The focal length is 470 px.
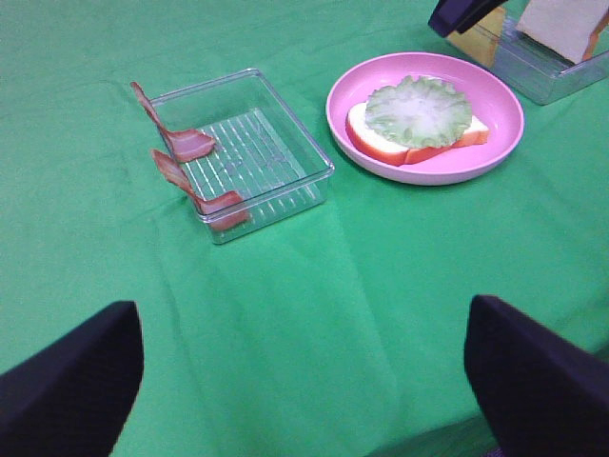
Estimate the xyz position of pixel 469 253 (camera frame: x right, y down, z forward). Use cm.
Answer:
(15.1, 4.2, 42.7)

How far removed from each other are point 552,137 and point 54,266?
0.527m

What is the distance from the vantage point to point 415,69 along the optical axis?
1.916 feet

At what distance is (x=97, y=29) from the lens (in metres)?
0.706

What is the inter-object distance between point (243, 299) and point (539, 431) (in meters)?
0.330

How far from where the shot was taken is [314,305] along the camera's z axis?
397 mm

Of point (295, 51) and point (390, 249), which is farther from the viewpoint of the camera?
point (295, 51)

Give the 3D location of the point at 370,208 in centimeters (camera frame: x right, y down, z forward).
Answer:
(6.8, 0.0, 46.5)

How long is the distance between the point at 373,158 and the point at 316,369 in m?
0.232

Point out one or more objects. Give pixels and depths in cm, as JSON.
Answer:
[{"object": "plate", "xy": [495, 119], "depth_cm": 52.8}, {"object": "bacon tray", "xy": [251, 152], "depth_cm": 52.1}]

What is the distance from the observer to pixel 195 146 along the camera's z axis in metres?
0.527

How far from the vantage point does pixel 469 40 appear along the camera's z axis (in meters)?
0.614

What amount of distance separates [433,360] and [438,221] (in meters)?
0.140

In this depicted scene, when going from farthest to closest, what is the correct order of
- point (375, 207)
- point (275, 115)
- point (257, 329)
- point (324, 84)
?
point (324, 84)
point (275, 115)
point (375, 207)
point (257, 329)

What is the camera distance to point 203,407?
0.347 m

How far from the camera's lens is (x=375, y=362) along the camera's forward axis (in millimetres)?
365

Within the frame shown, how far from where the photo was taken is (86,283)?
16.49 inches

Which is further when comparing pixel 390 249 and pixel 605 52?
pixel 605 52
